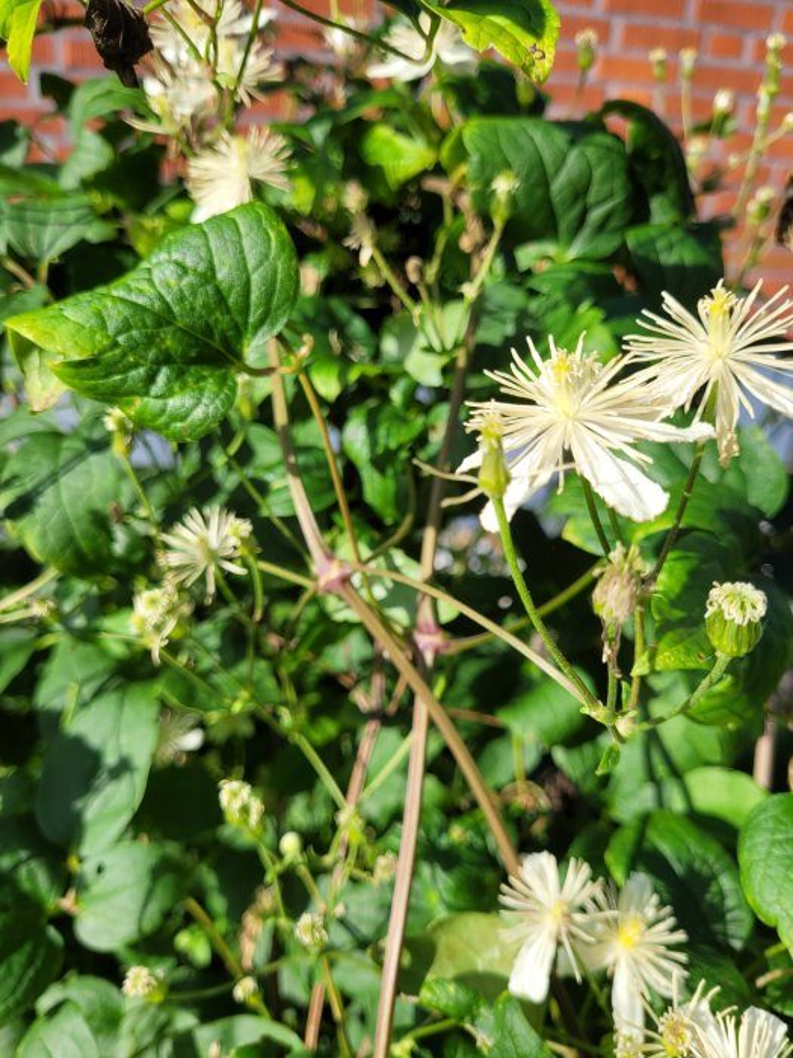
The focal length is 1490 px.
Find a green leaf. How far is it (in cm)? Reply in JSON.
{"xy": [174, 324], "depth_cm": 23.8}
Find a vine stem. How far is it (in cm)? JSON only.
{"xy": [482, 623], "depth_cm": 23.9}
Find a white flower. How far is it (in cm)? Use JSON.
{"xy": [577, 431], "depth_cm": 22.5}
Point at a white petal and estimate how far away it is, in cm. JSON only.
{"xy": [618, 481], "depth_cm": 21.6}
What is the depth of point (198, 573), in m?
0.282
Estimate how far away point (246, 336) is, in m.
0.247
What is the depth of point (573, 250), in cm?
31.1
